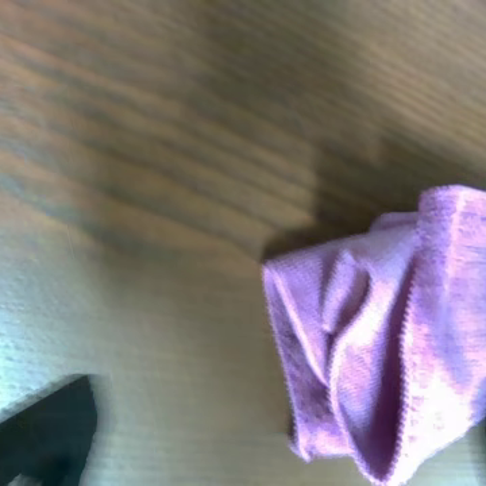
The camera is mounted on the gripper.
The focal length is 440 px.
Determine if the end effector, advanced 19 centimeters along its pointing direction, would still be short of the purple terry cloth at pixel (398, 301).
no
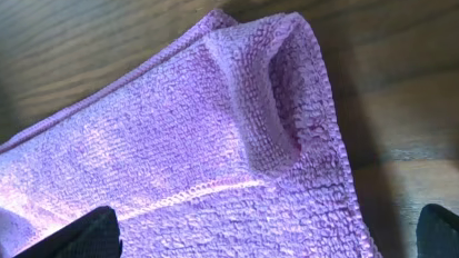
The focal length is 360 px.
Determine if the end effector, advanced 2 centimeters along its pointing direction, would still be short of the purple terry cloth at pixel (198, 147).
yes
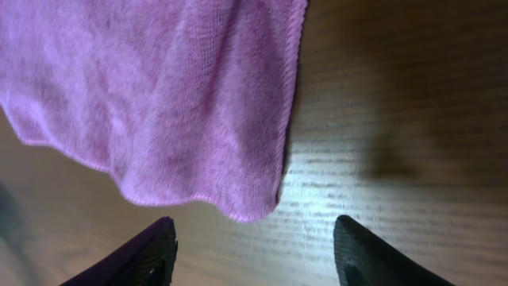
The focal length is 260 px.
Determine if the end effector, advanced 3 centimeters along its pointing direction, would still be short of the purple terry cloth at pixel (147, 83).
yes
